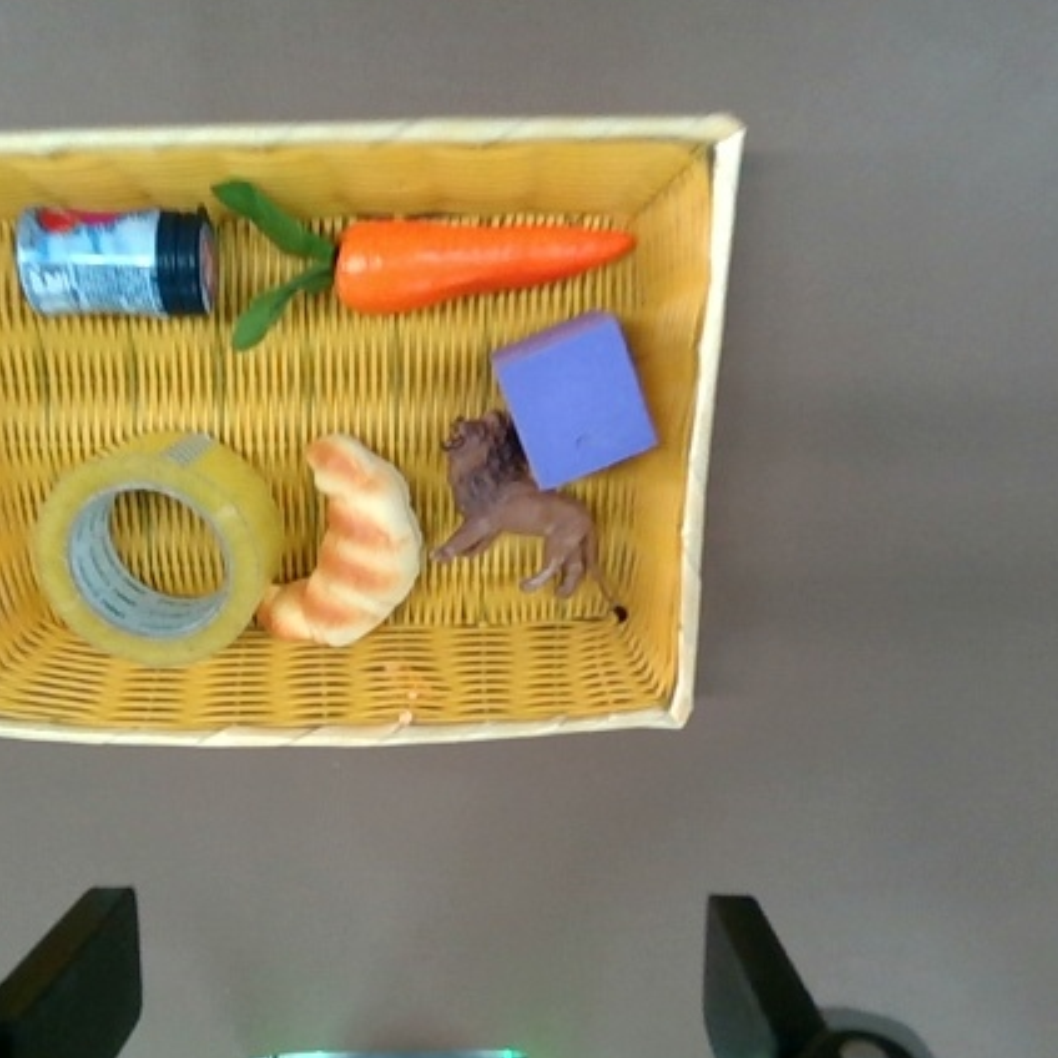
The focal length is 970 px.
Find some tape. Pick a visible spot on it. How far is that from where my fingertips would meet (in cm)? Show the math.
Where the fingertips would meet: pixel (431, 917), depth ~ 16.4 cm
Tape: pixel (148, 625), depth ~ 49.3 cm
Ahead = object depth - fingertip depth = 49.3 - 16.4 = 32.9 cm
Right of the fingertips ~ -16.6 cm
Down from the fingertips ~ -2.9 cm
Straight-line distance = sqrt(ahead**2 + right**2 + down**2) = sqrt(32.9**2 + (-16.6)**2 + (-2.9)**2) = 37.0 cm
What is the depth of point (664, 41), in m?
0.45
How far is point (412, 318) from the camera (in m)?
0.49
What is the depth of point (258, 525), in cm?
48.2
